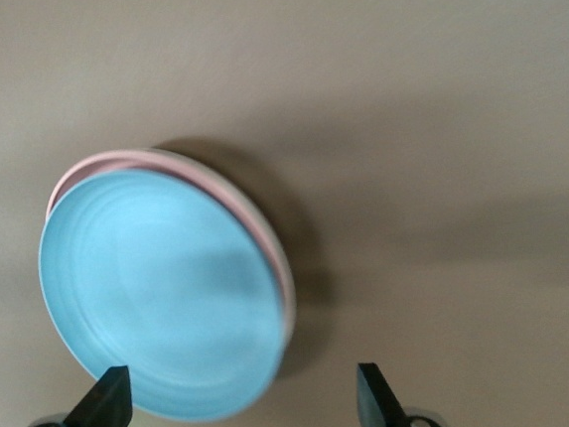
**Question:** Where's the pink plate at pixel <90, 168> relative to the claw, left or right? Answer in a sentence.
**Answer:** With respect to the fingers, the pink plate at pixel <90, 168> is located on the left.

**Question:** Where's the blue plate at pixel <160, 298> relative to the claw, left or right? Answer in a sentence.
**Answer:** With respect to the fingers, the blue plate at pixel <160, 298> is located on the left.

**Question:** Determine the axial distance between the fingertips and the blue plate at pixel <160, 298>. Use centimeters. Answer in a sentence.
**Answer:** The approach depth from the fingertips to the blue plate at pixel <160, 298> is about 12.6 centimetres.

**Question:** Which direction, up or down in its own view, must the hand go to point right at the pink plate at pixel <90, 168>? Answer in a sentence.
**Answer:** As shown by the wrist cam, the gripper reaches the pink plate at pixel <90, 168> in aim by moving up.

